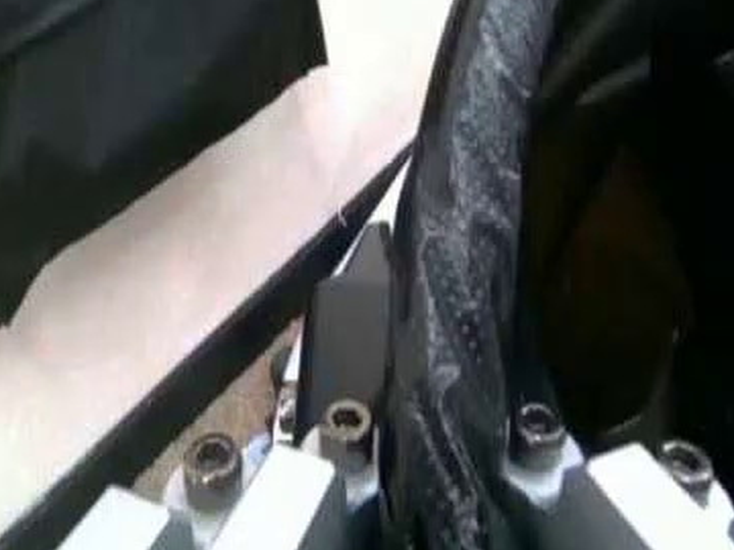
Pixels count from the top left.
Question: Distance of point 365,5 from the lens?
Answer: approximately 0.602 m

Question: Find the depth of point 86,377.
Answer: approximately 0.531 m

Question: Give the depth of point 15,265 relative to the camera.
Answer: approximately 0.405 m

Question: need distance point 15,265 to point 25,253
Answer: approximately 0.009 m

